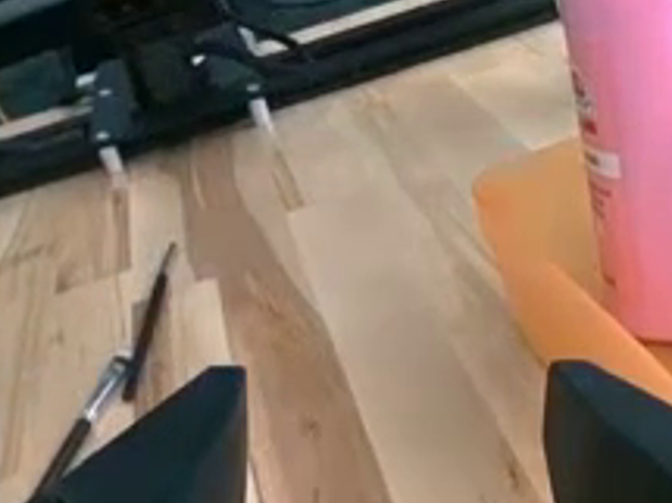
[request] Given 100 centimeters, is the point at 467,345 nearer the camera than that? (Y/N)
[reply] Y.
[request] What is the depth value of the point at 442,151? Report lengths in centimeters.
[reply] 57.2 centimeters.
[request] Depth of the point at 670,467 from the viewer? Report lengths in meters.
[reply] 0.078 meters.
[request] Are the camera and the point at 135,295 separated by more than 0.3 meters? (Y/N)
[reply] Y.
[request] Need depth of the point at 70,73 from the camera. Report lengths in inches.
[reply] 40.3 inches.
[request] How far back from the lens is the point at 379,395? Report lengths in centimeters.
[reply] 38.8 centimeters.
